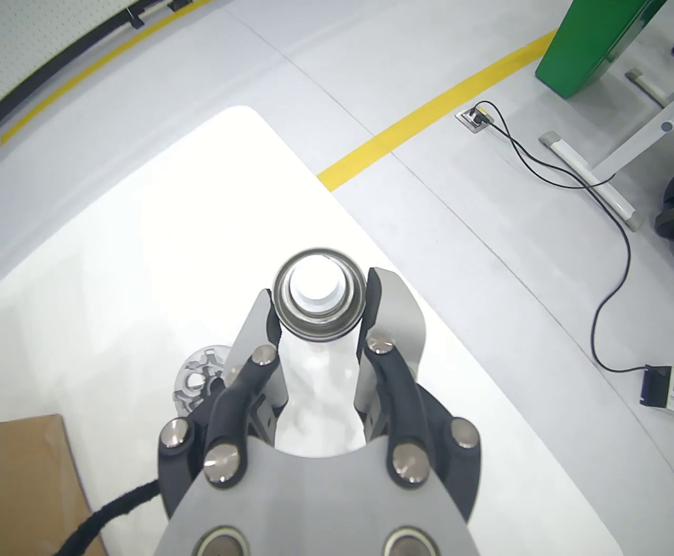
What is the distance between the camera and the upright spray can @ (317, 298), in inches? 4.1 in
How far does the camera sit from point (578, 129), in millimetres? 987 mm
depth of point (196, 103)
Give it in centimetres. 116.8 cm
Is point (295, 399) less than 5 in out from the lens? no
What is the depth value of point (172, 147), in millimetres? 284 mm
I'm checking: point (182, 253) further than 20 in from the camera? no
